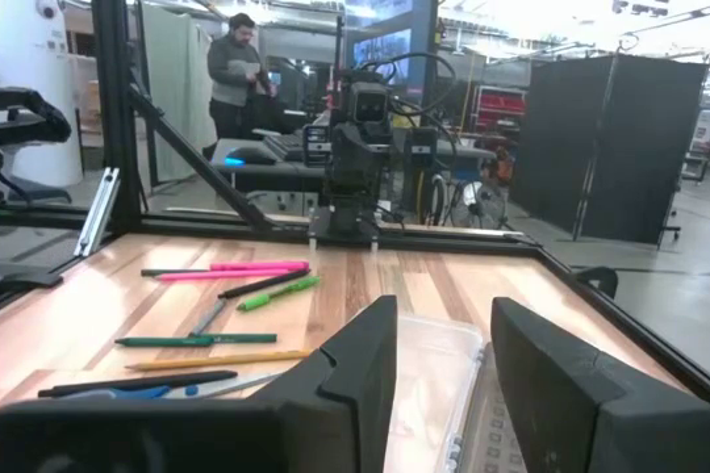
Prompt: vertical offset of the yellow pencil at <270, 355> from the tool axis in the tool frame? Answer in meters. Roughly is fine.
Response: down: 0.20

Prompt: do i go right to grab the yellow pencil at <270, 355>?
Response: no

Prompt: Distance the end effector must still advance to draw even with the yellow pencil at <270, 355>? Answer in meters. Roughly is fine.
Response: 0.26

